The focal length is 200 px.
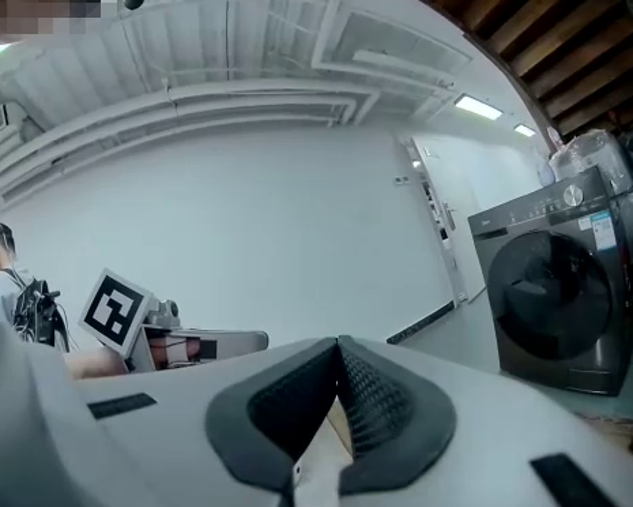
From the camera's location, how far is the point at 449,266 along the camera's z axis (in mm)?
1931

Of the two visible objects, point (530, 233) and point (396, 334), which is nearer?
point (530, 233)

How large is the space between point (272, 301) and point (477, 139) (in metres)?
3.89

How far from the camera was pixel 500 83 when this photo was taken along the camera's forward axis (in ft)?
5.21

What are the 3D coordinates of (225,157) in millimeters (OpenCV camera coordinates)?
(-794, -802, 1587)

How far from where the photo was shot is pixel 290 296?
1.56 metres

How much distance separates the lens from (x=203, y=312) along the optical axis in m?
1.39

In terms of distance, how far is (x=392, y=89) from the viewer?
167.0 cm

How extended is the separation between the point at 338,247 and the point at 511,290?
1257 mm

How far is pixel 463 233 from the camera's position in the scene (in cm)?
197.5

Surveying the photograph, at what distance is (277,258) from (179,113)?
1.36m

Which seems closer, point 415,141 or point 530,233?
point 530,233

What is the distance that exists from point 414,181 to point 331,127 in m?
1.08

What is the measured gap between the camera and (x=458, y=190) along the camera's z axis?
2.08 metres

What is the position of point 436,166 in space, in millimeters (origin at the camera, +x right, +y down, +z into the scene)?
(1393, -1005, 2029)

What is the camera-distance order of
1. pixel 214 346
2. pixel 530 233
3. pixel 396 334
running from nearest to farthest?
pixel 214 346 → pixel 530 233 → pixel 396 334

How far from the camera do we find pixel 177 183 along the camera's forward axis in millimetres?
1466

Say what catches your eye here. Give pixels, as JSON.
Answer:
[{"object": "washing machine", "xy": [557, 288]}]
